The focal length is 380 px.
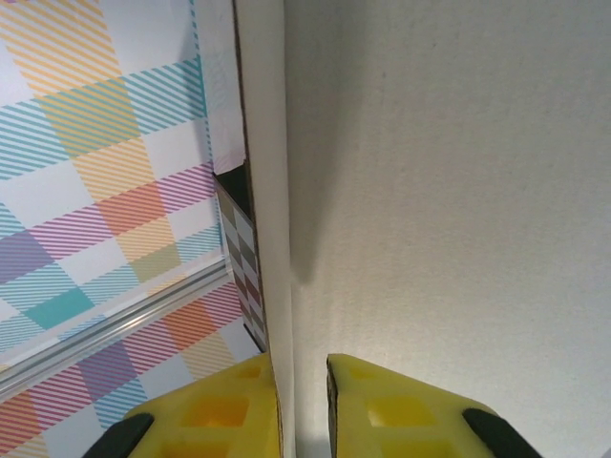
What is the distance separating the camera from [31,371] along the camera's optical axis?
698mm

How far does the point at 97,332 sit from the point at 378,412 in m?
0.82

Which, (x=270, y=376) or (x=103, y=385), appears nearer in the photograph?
(x=270, y=376)

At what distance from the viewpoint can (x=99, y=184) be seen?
0.50 meters

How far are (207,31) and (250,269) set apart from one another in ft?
0.85

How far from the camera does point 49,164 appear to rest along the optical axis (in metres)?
0.44

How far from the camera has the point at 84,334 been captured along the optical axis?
2.424ft

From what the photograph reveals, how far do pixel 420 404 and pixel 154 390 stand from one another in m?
0.78

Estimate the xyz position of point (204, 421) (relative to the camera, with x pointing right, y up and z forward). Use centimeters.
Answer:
(-1.9, -3.7, 7.2)

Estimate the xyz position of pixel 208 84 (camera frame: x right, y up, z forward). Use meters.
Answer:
(-0.104, 0.164, 0.420)

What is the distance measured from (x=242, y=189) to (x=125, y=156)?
0.671 feet

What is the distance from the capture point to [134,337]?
0.77m

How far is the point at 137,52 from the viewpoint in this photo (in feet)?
1.31

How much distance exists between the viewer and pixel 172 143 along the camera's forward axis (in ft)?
1.71

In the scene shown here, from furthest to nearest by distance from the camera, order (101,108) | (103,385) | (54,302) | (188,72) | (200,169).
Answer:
(103,385), (54,302), (200,169), (188,72), (101,108)

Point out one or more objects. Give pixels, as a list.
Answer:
- cream wall (439, 191)

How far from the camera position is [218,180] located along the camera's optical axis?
1.313 ft

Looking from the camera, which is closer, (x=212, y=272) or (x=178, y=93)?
(x=178, y=93)
